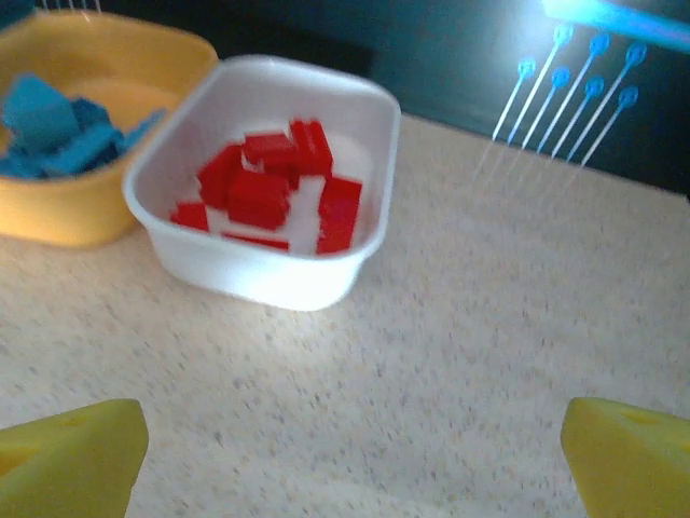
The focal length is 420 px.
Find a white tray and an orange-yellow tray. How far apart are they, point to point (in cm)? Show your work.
White tray: pixel (264, 275), depth: about 24.9 cm
Orange-yellow tray: pixel (92, 205), depth: about 25.8 cm
Difference in the image plane: about 11.7 cm
Depth difference = 25.8 - 24.9 = 0.9 cm
Distance = sqrt(difference in the image plane^2 + depth difference^2) = sqrt(11.7^2 + 0.9^2) = 11.7 cm
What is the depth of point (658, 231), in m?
0.435
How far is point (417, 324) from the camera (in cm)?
30.1
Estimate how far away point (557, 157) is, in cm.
50.1
